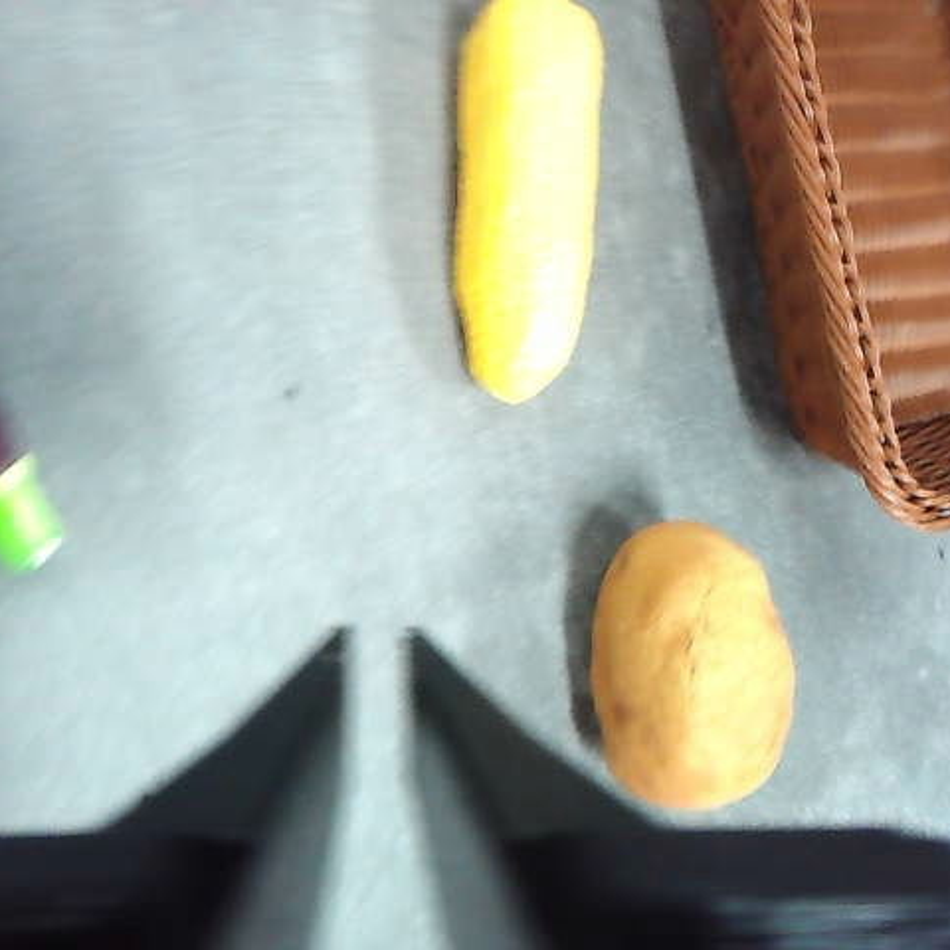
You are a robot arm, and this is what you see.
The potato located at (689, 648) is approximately 6.1 cm in width.
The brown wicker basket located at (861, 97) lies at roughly 39.1 cm from the camera.
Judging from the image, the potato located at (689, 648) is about 8.9 cm long.
